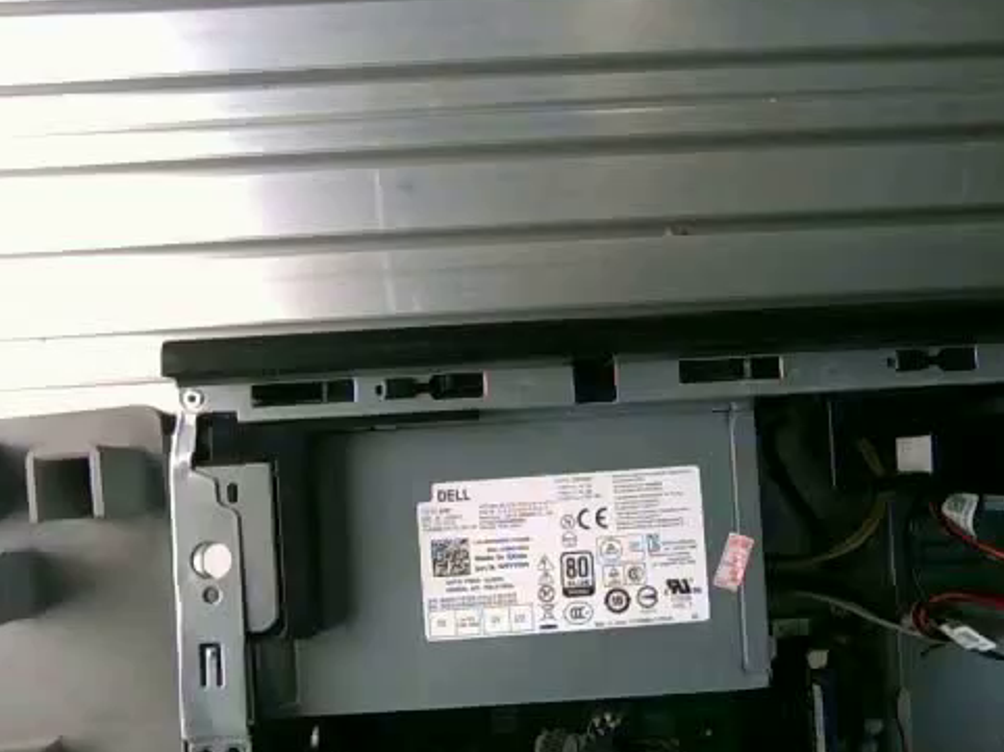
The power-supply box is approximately 78 millimetres in width.
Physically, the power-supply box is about 124 millimetres in length.
